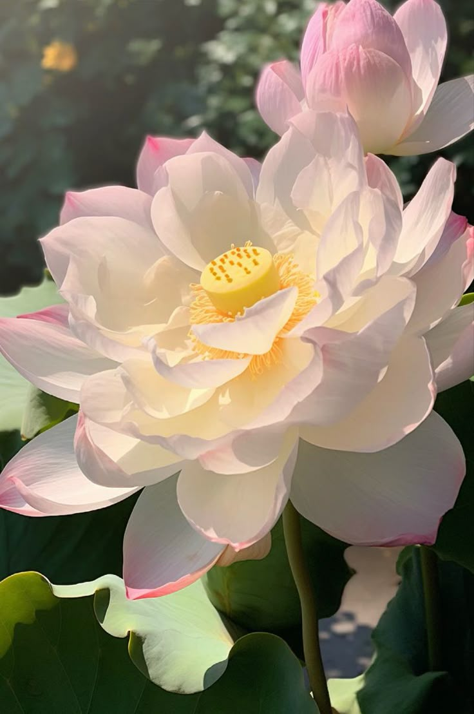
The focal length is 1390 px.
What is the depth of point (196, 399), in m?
0.56
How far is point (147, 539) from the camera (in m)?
0.54
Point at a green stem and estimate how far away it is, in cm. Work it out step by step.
Location: (431, 607)
Edges: (424, 546), (436, 671)
Size in pixels = √((436 - 424)² + (671 - 546)²) = 126 px
Actual size ≈ 6.0 cm
Depth = focal length × actual size / size in pixels = 1390 × 6.0 / 126 = 66.2 cm
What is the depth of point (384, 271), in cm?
52.5
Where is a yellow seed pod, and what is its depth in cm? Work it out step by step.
Location: (239, 278)
Edges: (206, 292), (274, 264)
Size in pixels = √((274 - 206)² + (292 - 264)²) = 74 px
Actual size ≈ 3.1 cm
Depth = focal length × actual size / size in pixels = 1390 × 3.1 / 74 = 58.2 cm
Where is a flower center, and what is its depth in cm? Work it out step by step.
Location: (243, 292)
Edges: (189, 337), (295, 264)
Size in pixels = √((295 - 189)² + (337 - 264)²) = 129 px
Actual size ≈ 5.4 cm
Depth = focal length × actual size / size in pixels = 1390 × 5.4 / 129 = 58.2 cm
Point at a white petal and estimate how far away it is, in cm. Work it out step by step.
Location: (382, 488)
Edges: (293, 503), (465, 470)
Size in pixels = √((465 - 293)² + (503 - 470)²) = 175 px
Actual size ≈ 6.5 cm
Depth = focal length × actual size / size in pixels = 1390 × 6.5 / 175 = 51.6 cm
